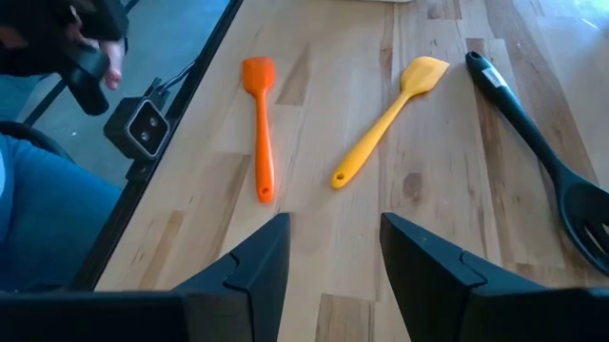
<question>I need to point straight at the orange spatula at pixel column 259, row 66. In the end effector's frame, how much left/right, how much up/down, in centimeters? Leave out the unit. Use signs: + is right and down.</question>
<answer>(-7.2, -4.3)</answer>
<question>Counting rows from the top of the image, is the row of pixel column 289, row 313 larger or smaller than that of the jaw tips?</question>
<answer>larger</answer>
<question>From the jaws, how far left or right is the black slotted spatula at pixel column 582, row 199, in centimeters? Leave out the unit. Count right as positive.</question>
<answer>+20.3</answer>
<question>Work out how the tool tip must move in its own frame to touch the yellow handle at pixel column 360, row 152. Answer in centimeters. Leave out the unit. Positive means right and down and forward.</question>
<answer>(+3.6, +2.9, +17.9)</answer>
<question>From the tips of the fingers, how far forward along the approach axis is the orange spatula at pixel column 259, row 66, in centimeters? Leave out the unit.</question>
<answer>29.3</answer>
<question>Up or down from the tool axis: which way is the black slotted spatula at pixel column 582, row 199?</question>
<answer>down</answer>
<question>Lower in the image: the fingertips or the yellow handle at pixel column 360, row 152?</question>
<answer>the fingertips</answer>
